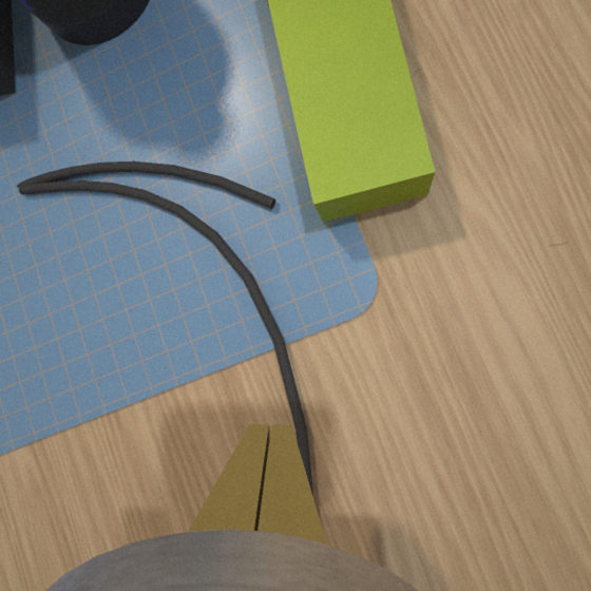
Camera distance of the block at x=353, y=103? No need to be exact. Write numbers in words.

Eighteen centimetres

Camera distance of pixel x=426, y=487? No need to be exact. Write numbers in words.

Nineteen centimetres

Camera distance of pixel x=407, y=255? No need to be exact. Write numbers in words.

Twenty centimetres

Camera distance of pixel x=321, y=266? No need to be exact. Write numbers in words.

Twenty centimetres

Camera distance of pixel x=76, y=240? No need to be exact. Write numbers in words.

Twenty-three centimetres

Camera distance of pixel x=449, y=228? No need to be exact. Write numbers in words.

Twenty centimetres

